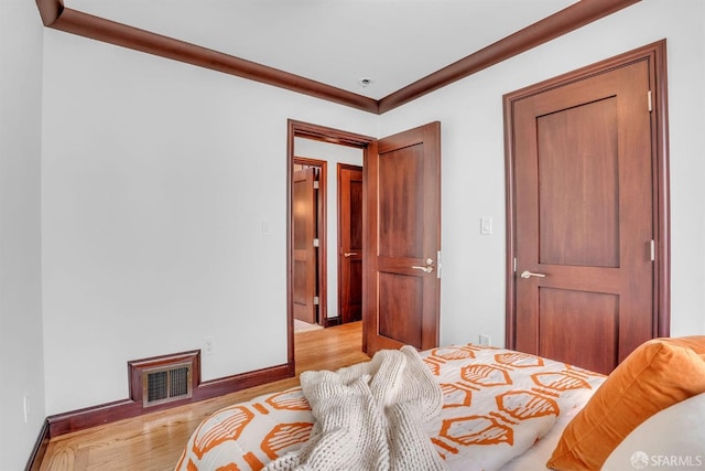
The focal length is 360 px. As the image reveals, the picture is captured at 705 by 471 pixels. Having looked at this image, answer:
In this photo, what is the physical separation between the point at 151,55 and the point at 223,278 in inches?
61.9

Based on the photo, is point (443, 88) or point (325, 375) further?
point (443, 88)

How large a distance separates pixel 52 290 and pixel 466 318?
2676 mm

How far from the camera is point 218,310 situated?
2615mm

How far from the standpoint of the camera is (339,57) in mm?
2592

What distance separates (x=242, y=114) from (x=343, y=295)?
280 centimetres

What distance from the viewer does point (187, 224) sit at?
2484 mm

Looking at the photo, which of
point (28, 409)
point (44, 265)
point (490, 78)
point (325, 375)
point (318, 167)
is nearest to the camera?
point (325, 375)

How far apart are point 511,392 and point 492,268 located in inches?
55.4

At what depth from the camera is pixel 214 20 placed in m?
2.15

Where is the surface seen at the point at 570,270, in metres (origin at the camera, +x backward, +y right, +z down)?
(-2.11, 1.29, 0.21)

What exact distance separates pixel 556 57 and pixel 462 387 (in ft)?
6.70

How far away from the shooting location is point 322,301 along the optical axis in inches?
184

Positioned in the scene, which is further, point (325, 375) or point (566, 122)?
point (566, 122)

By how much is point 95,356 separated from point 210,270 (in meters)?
0.83

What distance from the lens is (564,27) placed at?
2094 mm

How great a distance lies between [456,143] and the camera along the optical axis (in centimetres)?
278

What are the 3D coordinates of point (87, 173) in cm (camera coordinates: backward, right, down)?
(-215, -159, -37)

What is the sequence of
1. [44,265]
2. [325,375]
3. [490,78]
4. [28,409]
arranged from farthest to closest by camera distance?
1. [490,78]
2. [44,265]
3. [28,409]
4. [325,375]

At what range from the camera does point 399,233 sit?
315 cm

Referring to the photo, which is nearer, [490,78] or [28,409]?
[28,409]

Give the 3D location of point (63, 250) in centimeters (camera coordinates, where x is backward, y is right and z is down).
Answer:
(-208, -168, 9)

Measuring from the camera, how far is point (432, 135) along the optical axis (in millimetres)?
2820
